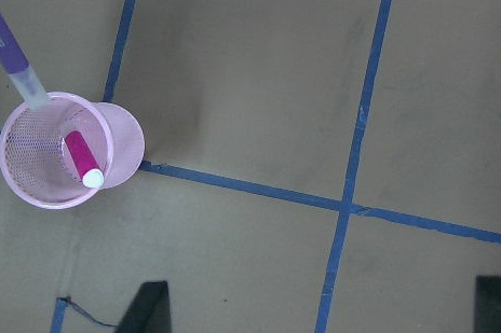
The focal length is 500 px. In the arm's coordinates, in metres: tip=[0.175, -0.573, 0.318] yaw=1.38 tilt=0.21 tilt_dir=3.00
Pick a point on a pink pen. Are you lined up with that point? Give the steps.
Pink pen: pixel (89, 169)
Spot straight below the gripper: (300, 203)
Gap right in the picture ≈ -0.159 m
Gap up in the picture ≈ 0.038 m
Picture right, in the arm's axes = (cos(yaw), sin(yaw)) = (cos(1.38), sin(1.38)) = (0.190, 0.982)
Picture up, in the arm's axes = (-sin(yaw), cos(yaw)) = (-0.982, 0.190)
Move = gap right * picture right + gap up * picture up = -0.159 * (0.190, 0.982) + 0.038 * (-0.982, 0.190) = (-0.068, -0.149) m
Target = tip + move = (0.175, -0.573) + (-0.068, -0.149) = (0.107, -0.722) m
Distance to move = sqrt((-0.068)^2 + (-0.149)^2) = 0.164 m
Lined up (within 0.02 m)? 0.164 >= 0.02, so no
